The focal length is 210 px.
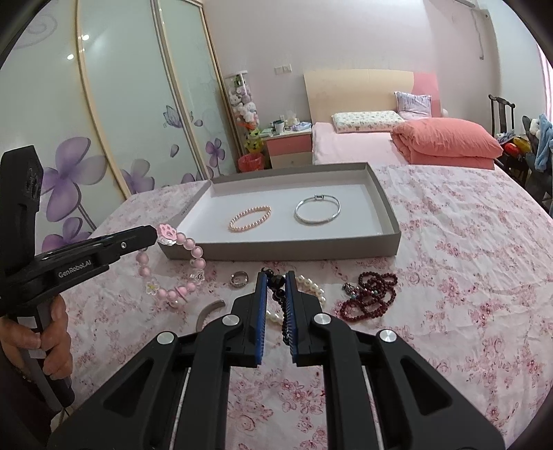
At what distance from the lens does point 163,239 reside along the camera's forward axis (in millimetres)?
182

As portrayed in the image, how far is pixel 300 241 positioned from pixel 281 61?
2251 mm

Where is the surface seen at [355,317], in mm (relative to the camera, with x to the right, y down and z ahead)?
(73, 86, 173)

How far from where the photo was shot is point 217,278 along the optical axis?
9.99 inches

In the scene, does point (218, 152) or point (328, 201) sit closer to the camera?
point (328, 201)

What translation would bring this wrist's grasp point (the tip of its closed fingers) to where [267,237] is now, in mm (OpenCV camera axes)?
(-13, -18, 166)

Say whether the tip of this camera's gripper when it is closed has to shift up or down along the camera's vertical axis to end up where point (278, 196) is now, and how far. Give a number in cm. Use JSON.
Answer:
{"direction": "up", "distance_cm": 8.7}

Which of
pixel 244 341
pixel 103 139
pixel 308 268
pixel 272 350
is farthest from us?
pixel 103 139

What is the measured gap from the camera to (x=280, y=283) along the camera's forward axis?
0.403ft

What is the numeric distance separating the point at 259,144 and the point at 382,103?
1367 mm

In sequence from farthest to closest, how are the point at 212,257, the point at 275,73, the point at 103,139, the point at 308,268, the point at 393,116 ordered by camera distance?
the point at 275,73, the point at 393,116, the point at 103,139, the point at 212,257, the point at 308,268

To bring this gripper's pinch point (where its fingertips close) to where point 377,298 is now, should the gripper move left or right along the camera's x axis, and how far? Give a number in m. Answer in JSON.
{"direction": "right", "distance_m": 0.096}

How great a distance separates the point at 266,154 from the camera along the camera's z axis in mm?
2127

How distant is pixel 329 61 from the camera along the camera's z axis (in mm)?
1638

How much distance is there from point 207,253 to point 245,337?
216mm

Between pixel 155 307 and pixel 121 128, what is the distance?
3.773 feet

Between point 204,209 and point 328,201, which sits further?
point 204,209

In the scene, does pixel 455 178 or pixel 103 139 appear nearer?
pixel 455 178

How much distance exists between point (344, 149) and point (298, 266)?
1302 millimetres

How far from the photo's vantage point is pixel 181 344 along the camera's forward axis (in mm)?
64

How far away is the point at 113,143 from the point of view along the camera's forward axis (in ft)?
2.723

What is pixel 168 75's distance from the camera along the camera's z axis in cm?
116.4

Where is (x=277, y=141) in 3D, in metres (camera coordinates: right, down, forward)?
(0.015, -0.796, 1.938)

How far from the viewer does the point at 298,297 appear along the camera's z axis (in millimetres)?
91

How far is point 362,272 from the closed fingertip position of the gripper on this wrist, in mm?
125

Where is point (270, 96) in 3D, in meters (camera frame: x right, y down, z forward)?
(-0.060, -1.359, 1.975)

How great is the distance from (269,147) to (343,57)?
4.145 feet
